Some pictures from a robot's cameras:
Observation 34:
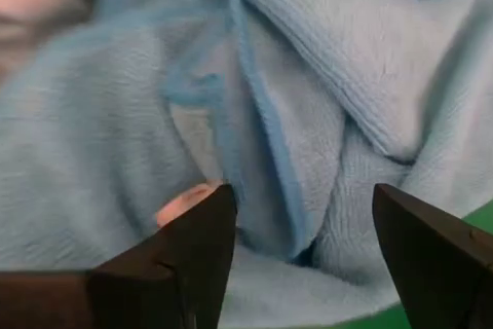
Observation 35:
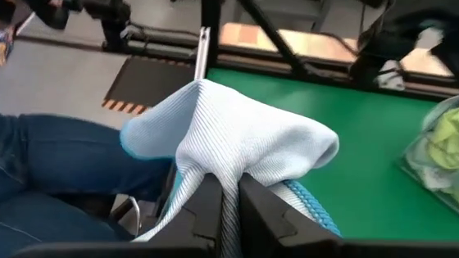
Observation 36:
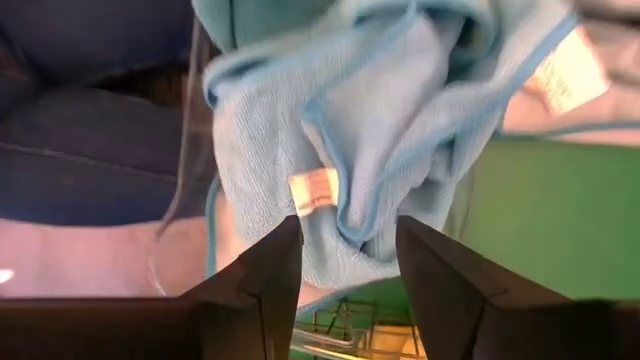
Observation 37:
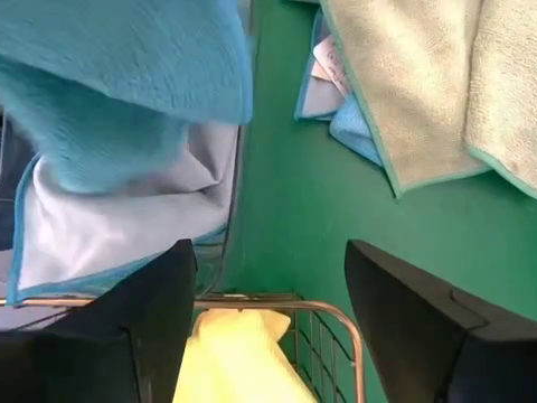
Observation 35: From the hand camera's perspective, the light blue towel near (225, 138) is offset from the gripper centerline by 2 centimetres up.
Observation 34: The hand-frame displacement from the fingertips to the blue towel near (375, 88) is 3 centimetres right, 3 centimetres up and 3 centimetres forward.
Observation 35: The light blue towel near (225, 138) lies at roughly 11 centimetres from the camera.
